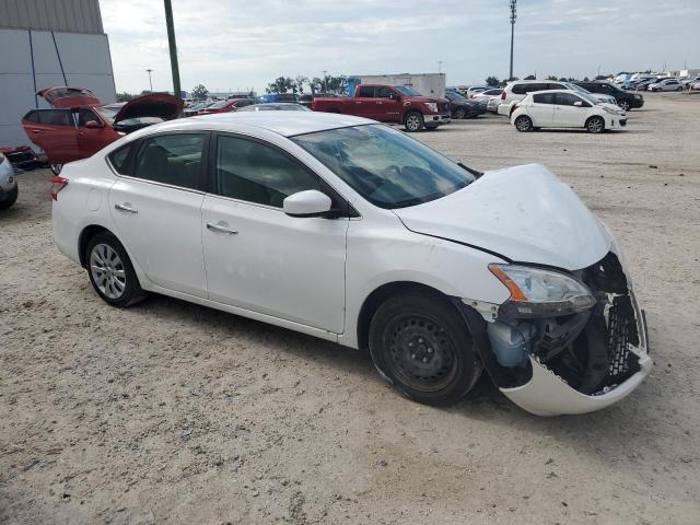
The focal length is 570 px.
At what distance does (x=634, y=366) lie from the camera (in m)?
3.04

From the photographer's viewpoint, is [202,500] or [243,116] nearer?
[202,500]

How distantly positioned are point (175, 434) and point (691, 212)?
7418 mm

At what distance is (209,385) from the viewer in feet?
12.1

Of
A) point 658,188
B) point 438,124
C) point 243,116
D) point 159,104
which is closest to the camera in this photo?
point 243,116

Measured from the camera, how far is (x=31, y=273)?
19.6 ft

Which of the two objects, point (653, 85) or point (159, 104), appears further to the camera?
point (653, 85)

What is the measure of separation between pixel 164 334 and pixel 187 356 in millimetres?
466

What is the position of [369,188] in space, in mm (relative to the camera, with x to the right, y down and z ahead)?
(119, -457, 3535)

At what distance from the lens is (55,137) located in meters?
12.0

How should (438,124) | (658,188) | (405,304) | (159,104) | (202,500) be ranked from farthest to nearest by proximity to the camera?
(438,124), (159,104), (658,188), (405,304), (202,500)

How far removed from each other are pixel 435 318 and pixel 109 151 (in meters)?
3.20

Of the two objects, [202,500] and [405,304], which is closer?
[202,500]

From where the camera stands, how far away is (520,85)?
2559cm

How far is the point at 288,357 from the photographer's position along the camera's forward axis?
402cm

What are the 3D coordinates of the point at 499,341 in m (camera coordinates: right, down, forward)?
(0.76, 0.41, 2.92)

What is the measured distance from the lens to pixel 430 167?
4129 mm

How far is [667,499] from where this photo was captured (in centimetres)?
257

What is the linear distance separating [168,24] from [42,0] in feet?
21.5

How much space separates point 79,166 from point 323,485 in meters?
3.67

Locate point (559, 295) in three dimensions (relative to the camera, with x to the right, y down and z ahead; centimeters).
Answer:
(105, 17, 286)

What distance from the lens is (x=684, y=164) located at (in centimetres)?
1202

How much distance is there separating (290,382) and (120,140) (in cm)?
254
